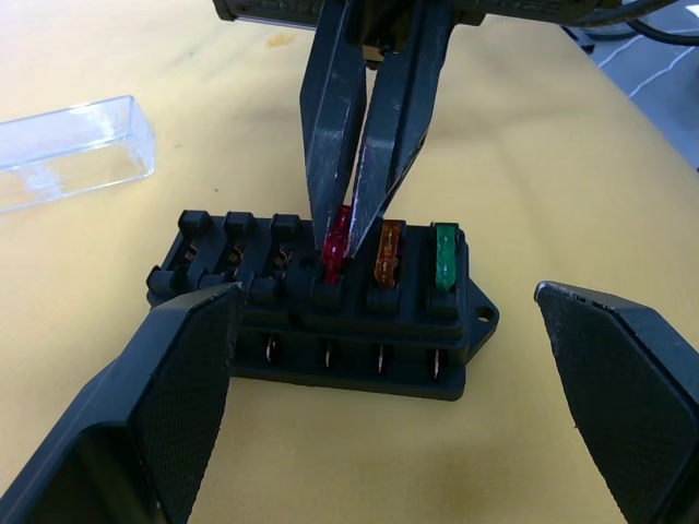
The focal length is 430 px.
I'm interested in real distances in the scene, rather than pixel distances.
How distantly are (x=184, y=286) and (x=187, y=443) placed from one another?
6.1 cm

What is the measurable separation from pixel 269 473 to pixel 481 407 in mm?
62

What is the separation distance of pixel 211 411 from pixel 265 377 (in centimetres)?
5.4

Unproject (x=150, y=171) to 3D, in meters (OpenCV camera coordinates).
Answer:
(-0.092, -0.041, 0.205)

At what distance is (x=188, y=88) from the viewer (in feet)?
0.83

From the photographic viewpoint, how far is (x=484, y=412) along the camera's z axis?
0.392ft

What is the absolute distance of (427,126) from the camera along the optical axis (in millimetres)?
103

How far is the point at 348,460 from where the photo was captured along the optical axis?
0.12m

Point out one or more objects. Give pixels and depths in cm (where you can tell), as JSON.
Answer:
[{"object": "clear cover", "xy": [71, 149]}, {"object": "black fuse box", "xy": [316, 318], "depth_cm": 11.9}, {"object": "orange fuse", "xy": [387, 251], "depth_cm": 11.9}, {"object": "red fuse", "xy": [335, 242], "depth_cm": 11.5}, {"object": "green fuse", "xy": [443, 255], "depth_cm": 11.7}]

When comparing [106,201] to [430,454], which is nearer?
[430,454]

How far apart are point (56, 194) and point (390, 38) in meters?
0.17

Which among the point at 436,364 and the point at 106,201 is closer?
the point at 436,364

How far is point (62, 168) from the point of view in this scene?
198mm

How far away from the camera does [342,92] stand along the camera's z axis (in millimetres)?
106

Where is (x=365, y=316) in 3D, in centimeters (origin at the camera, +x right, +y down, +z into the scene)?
(0.6, 1.6, 11.7)

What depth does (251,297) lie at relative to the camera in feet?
0.40

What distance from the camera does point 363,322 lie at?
0.12m

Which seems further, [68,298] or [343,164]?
[68,298]
